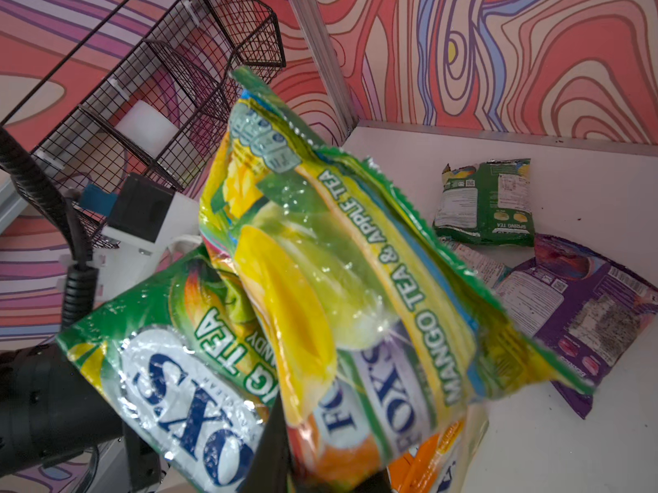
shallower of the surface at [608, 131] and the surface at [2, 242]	the surface at [2, 242]
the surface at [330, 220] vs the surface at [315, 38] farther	the surface at [315, 38]
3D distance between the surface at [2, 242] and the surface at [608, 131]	902 millimeters
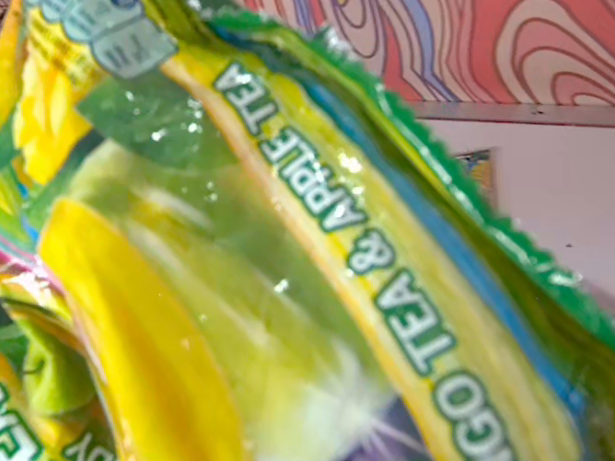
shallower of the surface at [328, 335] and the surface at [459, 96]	the surface at [328, 335]
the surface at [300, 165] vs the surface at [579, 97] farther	the surface at [579, 97]
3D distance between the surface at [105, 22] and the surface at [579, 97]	630 millimeters
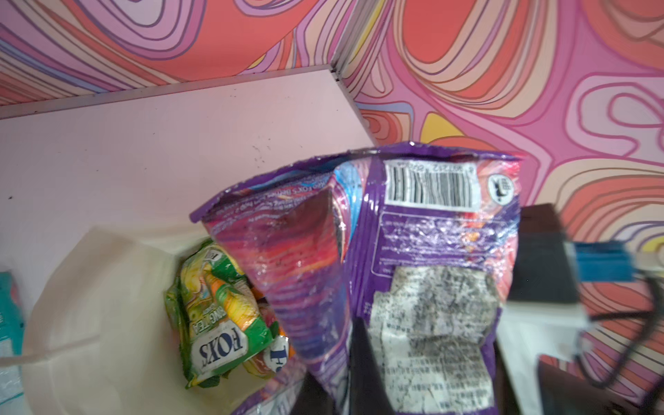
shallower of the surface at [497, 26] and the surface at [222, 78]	the surface at [497, 26]
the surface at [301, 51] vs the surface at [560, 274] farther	the surface at [301, 51]
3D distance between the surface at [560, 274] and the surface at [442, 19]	542 millimeters
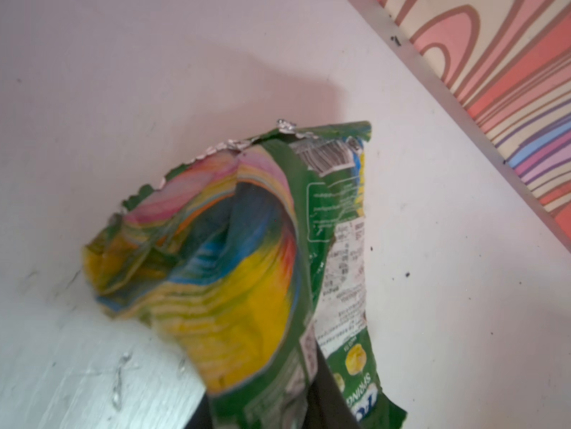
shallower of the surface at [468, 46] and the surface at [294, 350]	the surface at [294, 350]
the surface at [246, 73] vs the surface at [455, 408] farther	the surface at [455, 408]
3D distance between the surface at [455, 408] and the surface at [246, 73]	313 millimeters
